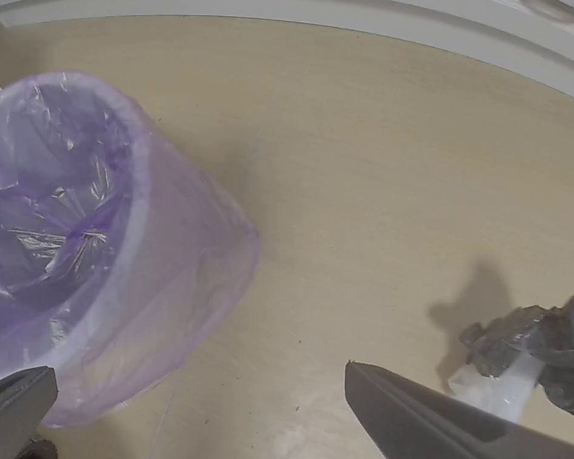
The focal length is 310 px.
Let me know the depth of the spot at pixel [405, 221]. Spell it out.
sixteen inches

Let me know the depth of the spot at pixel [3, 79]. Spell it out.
nineteen inches

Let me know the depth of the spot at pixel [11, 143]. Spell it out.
eight inches

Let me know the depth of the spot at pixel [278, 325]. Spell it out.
fourteen inches

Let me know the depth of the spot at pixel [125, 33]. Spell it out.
twenty inches

